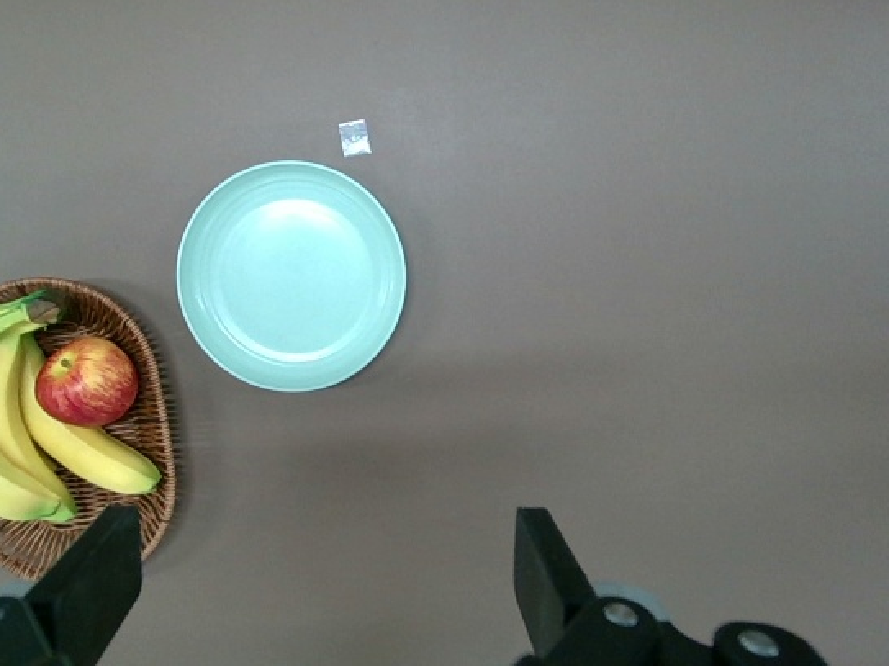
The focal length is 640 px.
Q1. If I rotate the picture 270 degrees clockwise, is the gripper below or above the red-yellow apple?
A1. Above.

Q2. Would the centre of the photo get closer to the red-yellow apple if the red-yellow apple were nudged slightly rightward?
A2. Yes.

